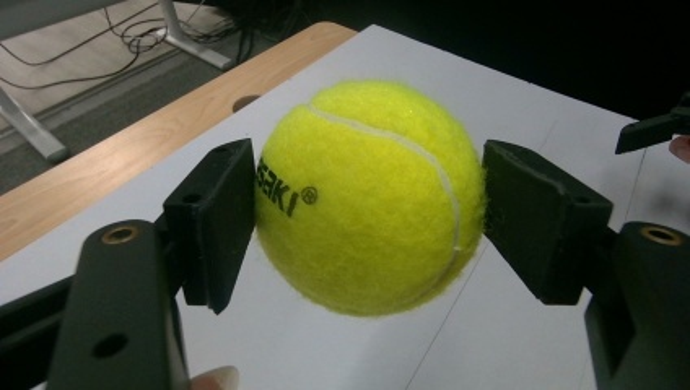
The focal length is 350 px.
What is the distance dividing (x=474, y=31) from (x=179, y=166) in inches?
37.16

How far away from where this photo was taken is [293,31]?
59.76 inches

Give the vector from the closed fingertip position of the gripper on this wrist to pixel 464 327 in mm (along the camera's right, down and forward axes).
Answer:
(82, 101, 147)

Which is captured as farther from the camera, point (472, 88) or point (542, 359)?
point (472, 88)

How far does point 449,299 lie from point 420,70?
32.5cm

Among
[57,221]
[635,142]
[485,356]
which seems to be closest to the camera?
[485,356]

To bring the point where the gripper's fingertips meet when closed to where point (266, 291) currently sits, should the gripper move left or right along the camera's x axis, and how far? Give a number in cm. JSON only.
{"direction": "left", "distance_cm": 6.4}

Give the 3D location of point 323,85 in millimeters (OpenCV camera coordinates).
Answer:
(-27, -139, 445)

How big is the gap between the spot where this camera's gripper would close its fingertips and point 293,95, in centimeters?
34.8

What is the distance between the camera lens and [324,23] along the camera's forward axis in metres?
0.601

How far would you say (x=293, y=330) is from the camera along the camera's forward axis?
248mm

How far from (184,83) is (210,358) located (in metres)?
1.634

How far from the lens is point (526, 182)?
70 mm

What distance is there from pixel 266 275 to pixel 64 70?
1943 millimetres

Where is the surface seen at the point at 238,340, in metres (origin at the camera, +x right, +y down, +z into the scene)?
(-0.073, 0.100, 0.241)

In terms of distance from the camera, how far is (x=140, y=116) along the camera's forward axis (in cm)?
144.2

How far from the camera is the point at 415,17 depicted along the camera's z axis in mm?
1161

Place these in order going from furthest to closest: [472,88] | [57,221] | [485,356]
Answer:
[472,88] → [57,221] → [485,356]

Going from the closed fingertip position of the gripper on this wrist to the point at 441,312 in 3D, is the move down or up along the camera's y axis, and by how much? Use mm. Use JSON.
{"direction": "down", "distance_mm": 92}

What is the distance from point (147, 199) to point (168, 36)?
1838 mm

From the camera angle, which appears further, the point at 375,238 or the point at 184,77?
the point at 184,77

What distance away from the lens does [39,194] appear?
1.116 feet

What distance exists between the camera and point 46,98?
149.0 centimetres

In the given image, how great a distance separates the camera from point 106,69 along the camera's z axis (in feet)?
5.420

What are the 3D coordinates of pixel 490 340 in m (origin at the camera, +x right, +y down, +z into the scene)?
(0.104, 0.103, 0.249)

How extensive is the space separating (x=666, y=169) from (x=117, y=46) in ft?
7.192

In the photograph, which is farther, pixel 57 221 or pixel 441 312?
pixel 57 221
